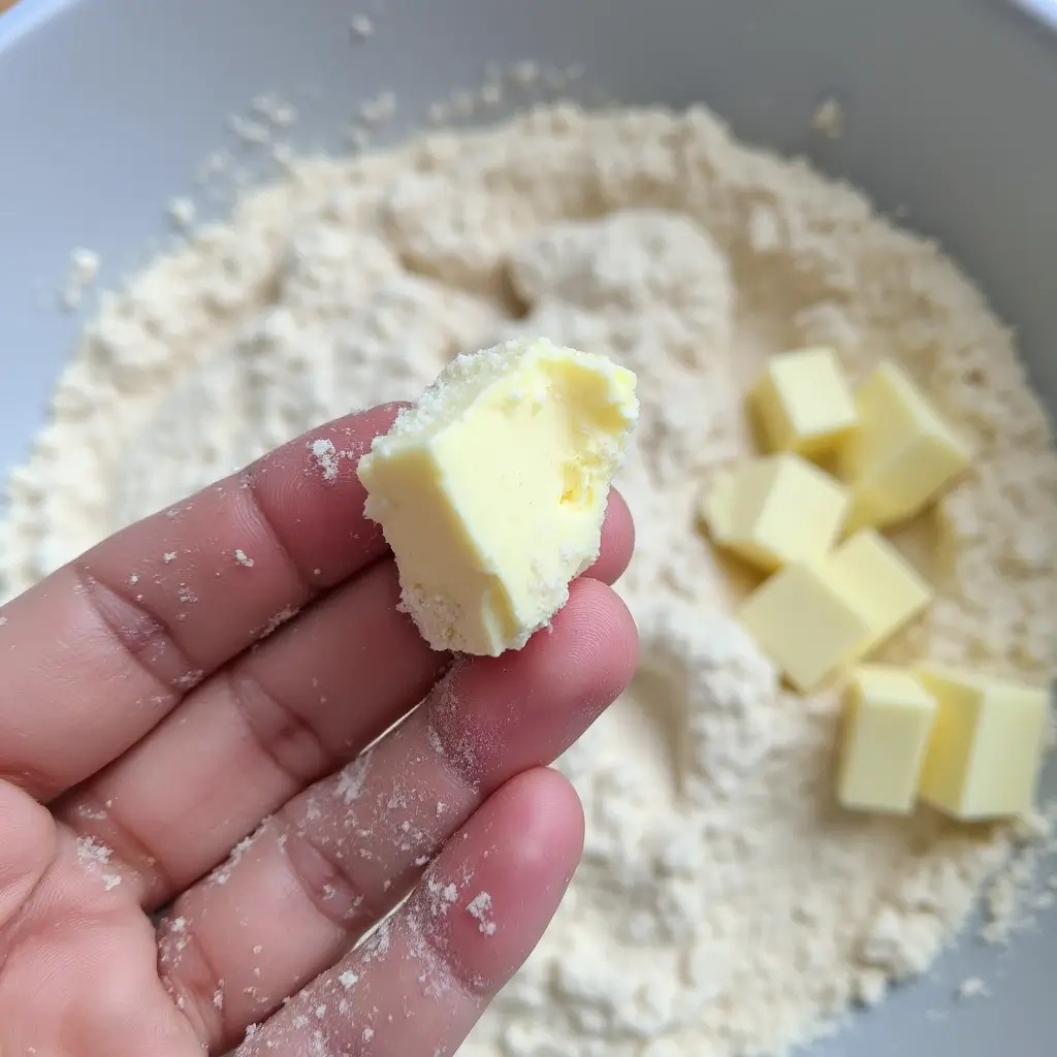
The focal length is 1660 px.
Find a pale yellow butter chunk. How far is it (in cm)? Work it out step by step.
Pixel: (499, 488)
Edge pixels: (429, 641), (566, 349)
Apparent size = √((566 − 429)² + (641 − 349)²) = 323 px
True size ≈ 3.6 cm
Depth = focal length × true size / apparent size = 1660 × 3.6 / 323 = 18.5 cm
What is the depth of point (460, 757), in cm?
19.9
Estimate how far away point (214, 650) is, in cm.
21.2
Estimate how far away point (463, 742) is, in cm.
19.8
